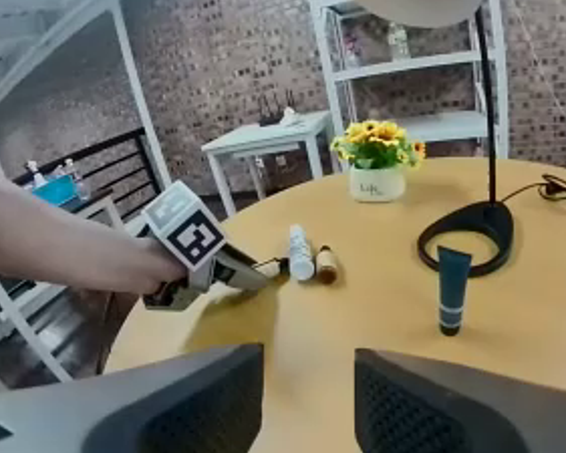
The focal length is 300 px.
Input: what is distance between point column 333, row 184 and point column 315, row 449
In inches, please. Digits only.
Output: 26.4
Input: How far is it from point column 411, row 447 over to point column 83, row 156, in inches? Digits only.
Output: 126.0
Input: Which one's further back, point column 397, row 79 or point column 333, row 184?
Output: point column 397, row 79
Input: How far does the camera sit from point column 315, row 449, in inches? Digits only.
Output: 10.0
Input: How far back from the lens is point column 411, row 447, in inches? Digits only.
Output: 2.9
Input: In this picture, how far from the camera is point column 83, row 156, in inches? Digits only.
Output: 100.5
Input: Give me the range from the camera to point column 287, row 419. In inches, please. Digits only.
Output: 11.4
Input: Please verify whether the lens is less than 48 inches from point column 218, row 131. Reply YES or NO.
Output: NO
